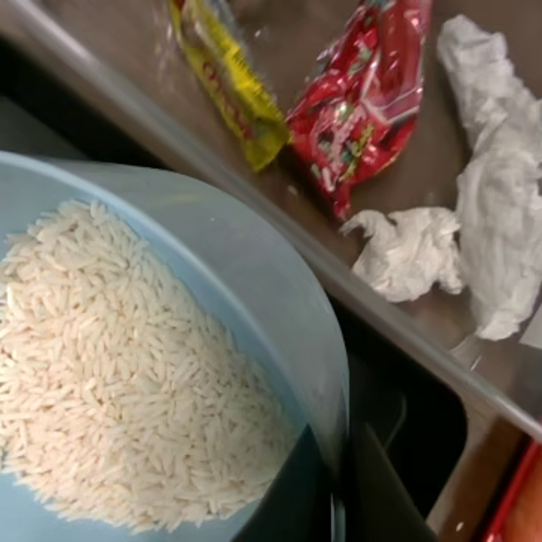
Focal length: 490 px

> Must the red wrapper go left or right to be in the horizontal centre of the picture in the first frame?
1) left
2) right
1) left
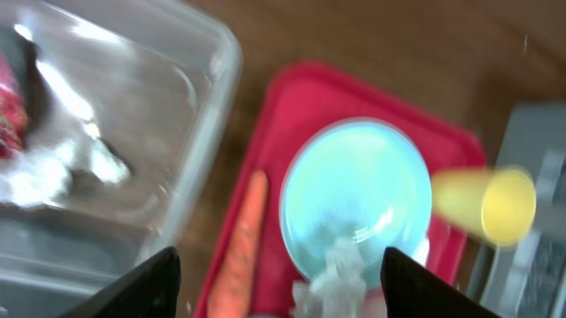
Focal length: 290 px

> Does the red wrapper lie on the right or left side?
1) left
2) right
1) left
